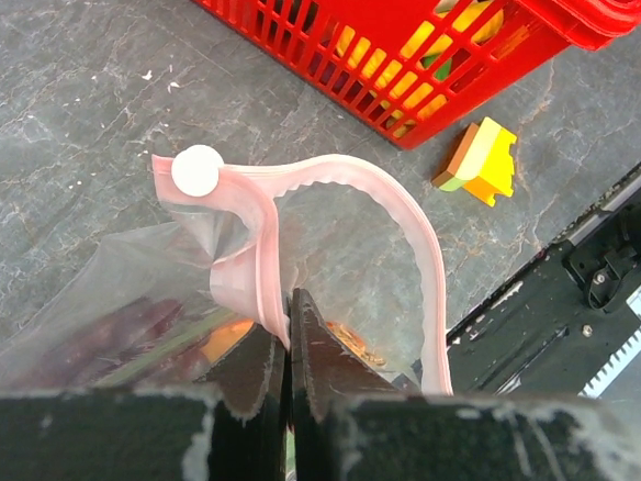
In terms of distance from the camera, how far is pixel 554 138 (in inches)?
20.93

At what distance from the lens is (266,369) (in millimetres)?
87

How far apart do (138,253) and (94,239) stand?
3.6cm

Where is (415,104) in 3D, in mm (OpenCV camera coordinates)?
(77, -112, 395)

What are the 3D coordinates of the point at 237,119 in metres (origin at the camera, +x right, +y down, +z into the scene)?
(-0.077, -0.112, 0.436)

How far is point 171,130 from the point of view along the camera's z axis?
416 millimetres

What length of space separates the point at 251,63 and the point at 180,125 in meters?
0.097

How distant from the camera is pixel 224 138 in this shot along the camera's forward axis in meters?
0.427

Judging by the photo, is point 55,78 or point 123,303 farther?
point 55,78

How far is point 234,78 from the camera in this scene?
1.461 ft

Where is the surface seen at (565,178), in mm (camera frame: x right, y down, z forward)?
(262, -67, 521)

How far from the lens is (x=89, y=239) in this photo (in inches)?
14.71

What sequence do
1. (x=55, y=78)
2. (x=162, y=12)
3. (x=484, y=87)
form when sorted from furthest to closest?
(x=162, y=12) → (x=55, y=78) → (x=484, y=87)

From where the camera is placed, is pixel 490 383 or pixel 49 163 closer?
pixel 49 163

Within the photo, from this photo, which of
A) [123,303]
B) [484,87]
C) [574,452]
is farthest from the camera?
[123,303]

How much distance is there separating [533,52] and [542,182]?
250mm

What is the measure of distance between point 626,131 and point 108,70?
565 mm

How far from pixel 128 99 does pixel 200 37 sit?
94 mm

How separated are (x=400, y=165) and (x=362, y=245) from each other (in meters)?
0.093

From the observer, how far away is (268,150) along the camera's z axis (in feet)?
1.430

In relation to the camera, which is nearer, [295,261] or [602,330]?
[295,261]

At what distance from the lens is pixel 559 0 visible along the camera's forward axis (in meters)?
0.242

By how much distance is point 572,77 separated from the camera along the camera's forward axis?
1.847 ft
